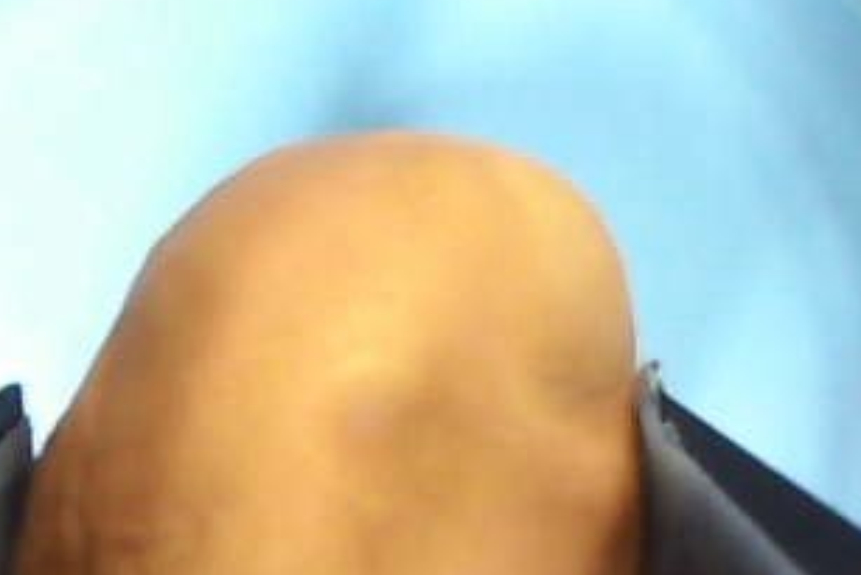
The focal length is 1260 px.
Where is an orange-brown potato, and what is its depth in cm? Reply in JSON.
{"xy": [337, 489], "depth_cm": 9.6}
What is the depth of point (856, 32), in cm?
18.1
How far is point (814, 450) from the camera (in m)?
0.191
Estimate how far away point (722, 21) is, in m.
0.189
